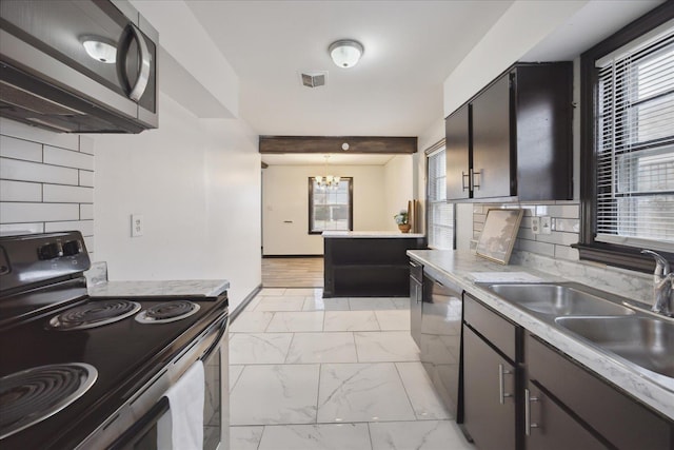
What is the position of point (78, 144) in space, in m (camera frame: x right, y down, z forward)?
(-1.20, -0.37, 1.42)

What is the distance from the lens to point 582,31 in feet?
4.60

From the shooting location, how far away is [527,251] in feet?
6.83

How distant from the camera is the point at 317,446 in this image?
1.66 m

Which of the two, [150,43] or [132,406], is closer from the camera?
[132,406]

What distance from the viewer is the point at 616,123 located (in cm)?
147

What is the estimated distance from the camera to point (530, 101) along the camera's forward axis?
1.68m

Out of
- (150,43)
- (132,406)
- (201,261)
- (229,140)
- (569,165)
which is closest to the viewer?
(132,406)

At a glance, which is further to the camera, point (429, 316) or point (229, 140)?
point (229, 140)

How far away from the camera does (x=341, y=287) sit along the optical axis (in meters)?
4.62

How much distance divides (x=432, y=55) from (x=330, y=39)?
0.79 metres

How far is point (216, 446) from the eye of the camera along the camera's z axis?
1229 millimetres

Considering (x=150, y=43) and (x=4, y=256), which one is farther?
(x=150, y=43)

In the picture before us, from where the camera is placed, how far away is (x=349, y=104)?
3.36m

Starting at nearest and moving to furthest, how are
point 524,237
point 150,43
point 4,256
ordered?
1. point 4,256
2. point 150,43
3. point 524,237

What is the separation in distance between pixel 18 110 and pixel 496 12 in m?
2.27

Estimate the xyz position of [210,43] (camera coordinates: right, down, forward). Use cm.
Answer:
(-85, -121, 205)

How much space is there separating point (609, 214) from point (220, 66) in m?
2.58

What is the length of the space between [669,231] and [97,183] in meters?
2.60

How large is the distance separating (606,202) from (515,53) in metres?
0.92

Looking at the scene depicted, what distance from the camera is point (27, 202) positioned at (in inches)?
46.5

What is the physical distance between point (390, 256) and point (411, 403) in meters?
2.66

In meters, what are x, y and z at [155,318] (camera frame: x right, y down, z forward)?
(-0.64, 0.33, 1.08)
